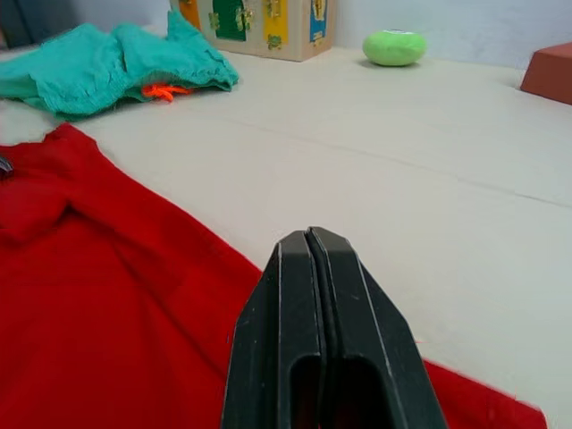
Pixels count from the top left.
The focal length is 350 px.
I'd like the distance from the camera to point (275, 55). Around 625 mm.
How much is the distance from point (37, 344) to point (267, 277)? I'd say 150 mm.
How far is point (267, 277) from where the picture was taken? About 74 mm.
